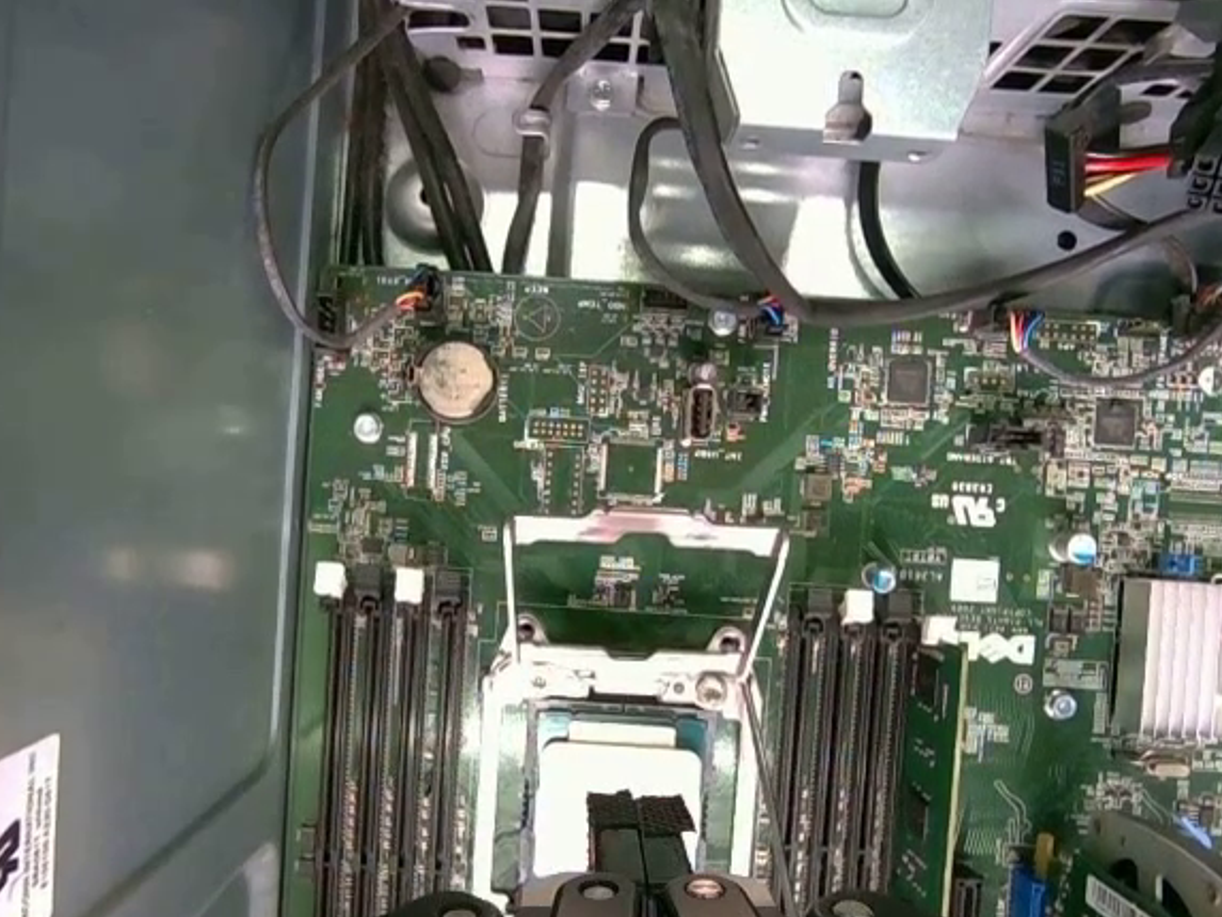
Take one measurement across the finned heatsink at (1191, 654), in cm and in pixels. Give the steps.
Real size ≈ 4.2 cm
Endpoints: (1189, 741), (1194, 583)
Size in the image = √((1194 - 1189)² + (741 - 583)²) = 158 px
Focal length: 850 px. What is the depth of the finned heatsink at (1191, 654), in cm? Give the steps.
Depth = focal length × real size / size in the image = 850 × 4.2 / 158 = 22.6 cm
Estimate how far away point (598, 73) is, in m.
0.24
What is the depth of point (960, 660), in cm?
20.0
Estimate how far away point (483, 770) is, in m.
0.23
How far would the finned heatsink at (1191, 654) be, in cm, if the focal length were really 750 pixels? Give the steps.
Depth = focal length × real size / size in the image = 750 × 4.2 / 158 = 19.9 cm
